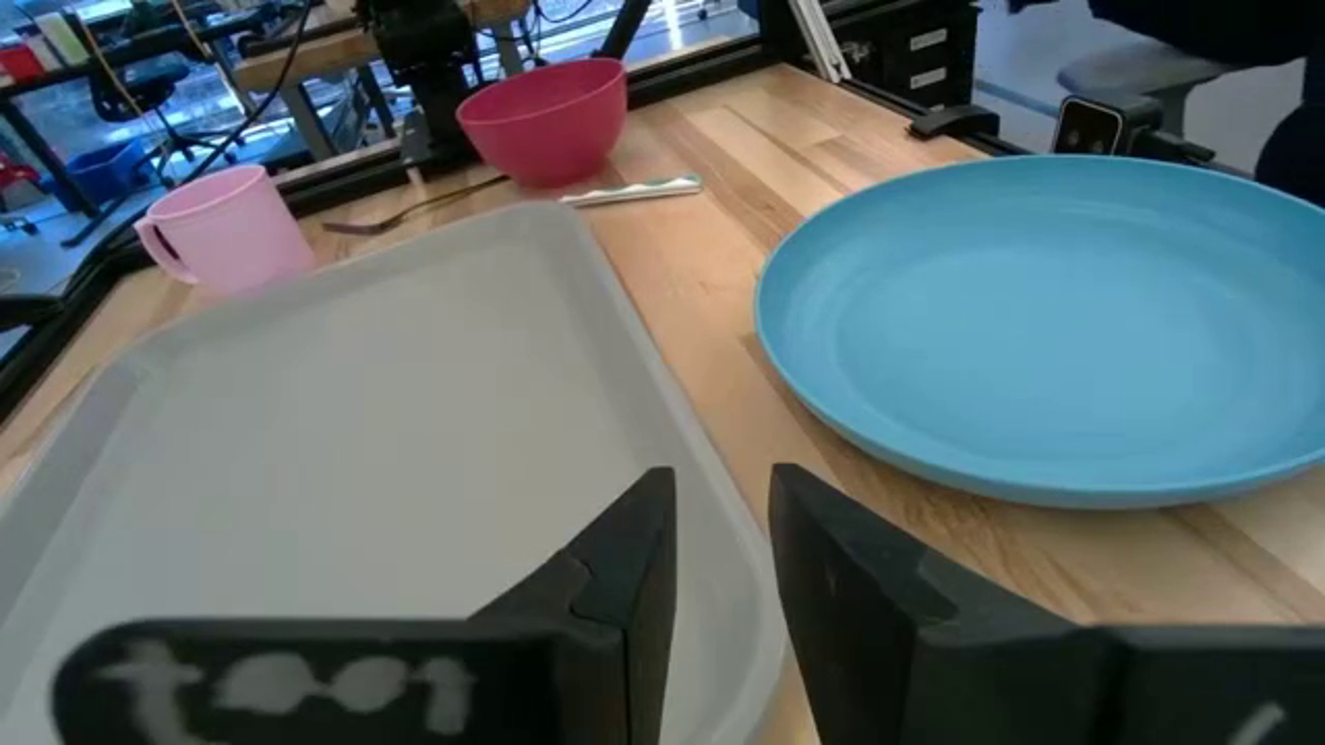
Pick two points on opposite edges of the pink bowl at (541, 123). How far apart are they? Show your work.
Actual size ≈ 13.0 cm
Edge pixels: (479, 150), (626, 101)
Size in the image = √((626 − 479)² + (150 − 101)²) = 155 px
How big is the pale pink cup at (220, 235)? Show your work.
Actual size ≈ 9.4 cm
Edge pixels: (194, 182), (247, 288)
Size in the image = √((247 − 194)² + (288 − 182)²) = 119 px
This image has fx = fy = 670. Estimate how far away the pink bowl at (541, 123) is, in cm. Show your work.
Depth = focal length × actual size ÷ size in the image = 670 × 13.0 ÷ 155 = 56.2 cm
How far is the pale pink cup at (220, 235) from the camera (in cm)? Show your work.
Depth = focal length × actual size ÷ size in the image = 670 × 9.4 ÷ 119 = 52.9 cm
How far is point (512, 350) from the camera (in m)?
0.402
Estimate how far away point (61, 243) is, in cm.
367.7
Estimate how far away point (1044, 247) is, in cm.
35.8
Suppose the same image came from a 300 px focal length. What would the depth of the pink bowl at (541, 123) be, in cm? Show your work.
Depth = focal length × actual size ÷ size in the image = 300 × 13.0 ÷ 155 = 25.2 cm
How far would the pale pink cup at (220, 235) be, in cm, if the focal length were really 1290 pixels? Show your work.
Depth = focal length × actual size ÷ size in the image = 1290 × 9.4 ÷ 119 = 101.9 cm
